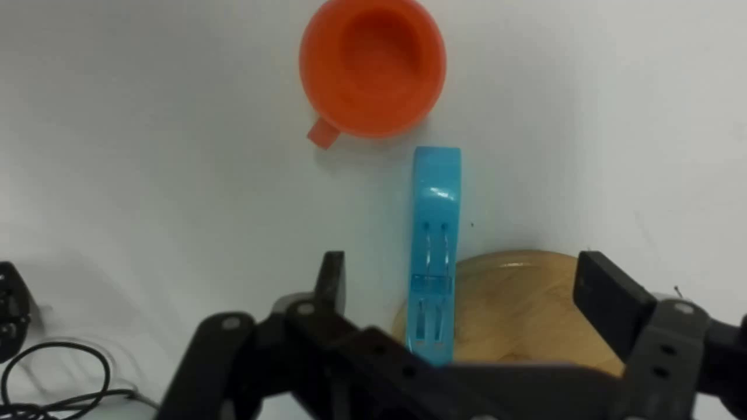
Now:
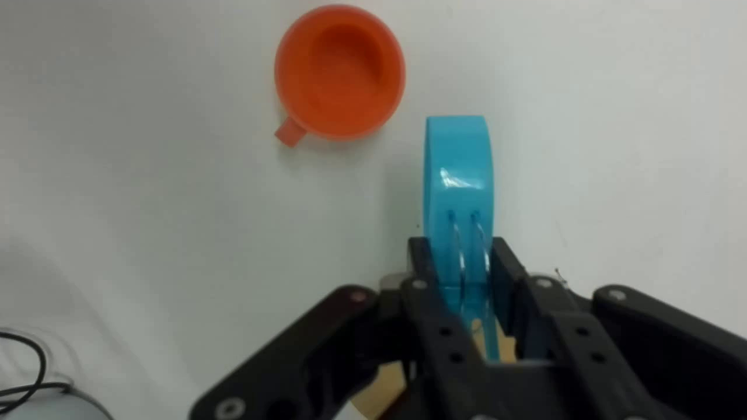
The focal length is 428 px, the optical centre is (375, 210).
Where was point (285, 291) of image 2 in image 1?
hidden
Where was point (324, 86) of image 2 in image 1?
[357, 79]
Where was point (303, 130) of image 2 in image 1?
[336, 131]
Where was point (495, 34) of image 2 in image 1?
[550, 2]
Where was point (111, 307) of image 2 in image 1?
[164, 317]
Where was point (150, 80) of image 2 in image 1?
[180, 88]
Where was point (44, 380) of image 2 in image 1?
[110, 387]
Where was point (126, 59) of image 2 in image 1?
[155, 68]
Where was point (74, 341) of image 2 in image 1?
[133, 350]
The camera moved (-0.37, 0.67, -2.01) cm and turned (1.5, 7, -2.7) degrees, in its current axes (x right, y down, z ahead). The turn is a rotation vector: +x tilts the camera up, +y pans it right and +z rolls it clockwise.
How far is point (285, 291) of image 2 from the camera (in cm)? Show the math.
Match in image 1: hidden, so can't triangulate
Depth by eye ≈ 29.3 cm
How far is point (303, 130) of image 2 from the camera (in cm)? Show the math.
Match in image 1: (336, 131)
Lens distortion: small
Corrected for the turn = (336, 131) rotated by (-1.5, -7, 2.7) degrees = (286, 138)
Shift in x = 286 − 303 = -17 px
Pixels from centre = 286 − 375 = -89 px
Depth = (focal length × move right − pixels from centre × move ahead) / shift = (428 × (-0.37) − (-89) × (-2.01)) / (-17) = (-158.36 − 178.89) / (-17) = -337.25 / (-17) = 19.8 cm
